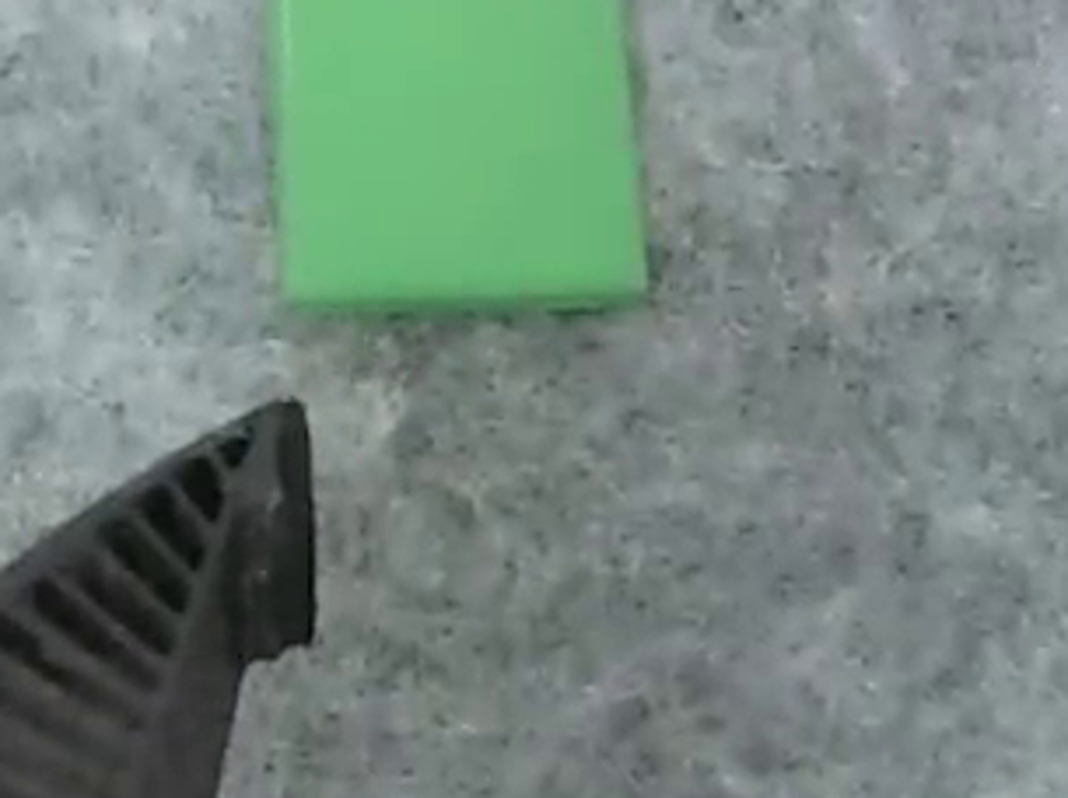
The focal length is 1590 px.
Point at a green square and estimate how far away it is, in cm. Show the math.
Position in the image: (456, 127)
Opposite edges: (274, 127), (635, 127)
Apparent span = 635 - 274 = 361 px
Actual span ~ 3.7 cm
Depth = focal length * actual span / apparent span = 1590 * 3.7 / 361 = 16.3 cm
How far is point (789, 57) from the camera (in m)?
0.176
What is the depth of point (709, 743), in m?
0.155
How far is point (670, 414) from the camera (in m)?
0.163
